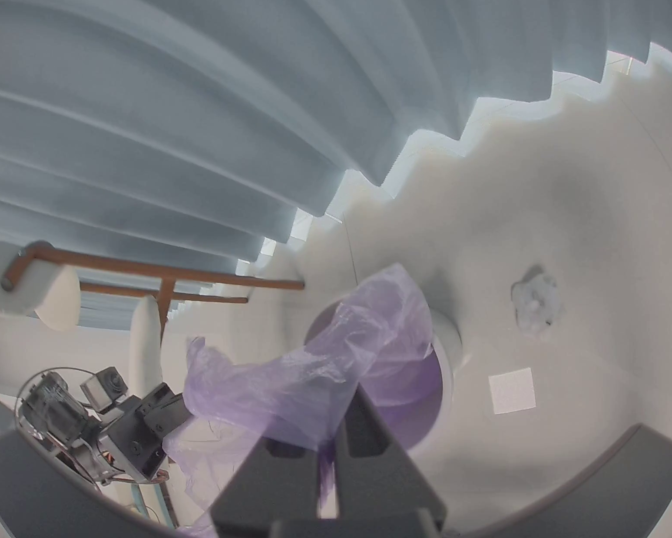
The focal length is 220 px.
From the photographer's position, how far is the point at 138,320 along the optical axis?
36.3 cm

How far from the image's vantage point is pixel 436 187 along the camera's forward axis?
0.480 m

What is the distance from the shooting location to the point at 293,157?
1.575ft

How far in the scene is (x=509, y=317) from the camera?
0.353 meters

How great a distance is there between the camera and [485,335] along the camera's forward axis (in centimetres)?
37.7

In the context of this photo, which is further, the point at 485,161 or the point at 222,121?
the point at 485,161

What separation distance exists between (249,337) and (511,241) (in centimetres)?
91.2

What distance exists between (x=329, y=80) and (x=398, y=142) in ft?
0.803

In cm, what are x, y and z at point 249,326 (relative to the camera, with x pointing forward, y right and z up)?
(87.1, -35.1, -23.5)

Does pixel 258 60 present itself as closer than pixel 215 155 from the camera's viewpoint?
Yes

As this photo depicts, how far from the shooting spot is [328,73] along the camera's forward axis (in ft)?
0.972

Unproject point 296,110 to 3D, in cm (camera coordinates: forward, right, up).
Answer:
(30.6, -6.2, 25.2)

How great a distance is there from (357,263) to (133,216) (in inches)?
25.47

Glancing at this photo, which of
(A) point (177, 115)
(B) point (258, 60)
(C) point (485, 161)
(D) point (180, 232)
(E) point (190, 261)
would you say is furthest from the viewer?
(E) point (190, 261)

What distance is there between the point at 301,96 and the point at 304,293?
0.548 meters

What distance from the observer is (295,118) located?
33.0 centimetres

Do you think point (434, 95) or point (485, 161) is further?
point (485, 161)

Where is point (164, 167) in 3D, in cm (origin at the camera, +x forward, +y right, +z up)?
(40.1, -39.1, 22.5)

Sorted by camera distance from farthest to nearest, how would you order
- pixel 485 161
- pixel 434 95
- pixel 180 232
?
pixel 180 232
pixel 485 161
pixel 434 95

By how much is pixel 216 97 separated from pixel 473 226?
1.844ft

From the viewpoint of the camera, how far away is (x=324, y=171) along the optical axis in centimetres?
55.2

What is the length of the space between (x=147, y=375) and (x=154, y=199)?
0.382 metres

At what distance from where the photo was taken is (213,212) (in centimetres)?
52.9
